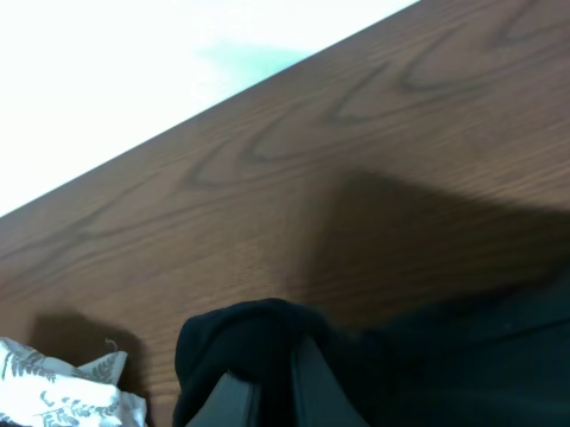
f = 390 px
Input: Could you estimate how far the point at <341, 326> is from the camera (centimetres)?
Output: 38.1cm
Input: Where along the depth axis is the point at <12, 40>, counting from the camera (centimetres)?
Output: 38.0cm
Input: In three-dimensional space, how far apart are the point at <489, 316> and the point at <266, 125> (centimetres)?
Output: 32.6cm
Input: closest to cam between the point at <266, 125> and the point at <278, 290>?
Output: The point at <278, 290>
Input: distance from camera to the point at <451, 78> (centimetres)?
Output: 43.2cm
Input: What is the distance between the camera and the point at <489, 316> (centimetres)?
Output: 32.4cm
Input: Give the depth of the point at <520, 165> relative to the camera. Answer in centimetres.
Output: 37.8cm
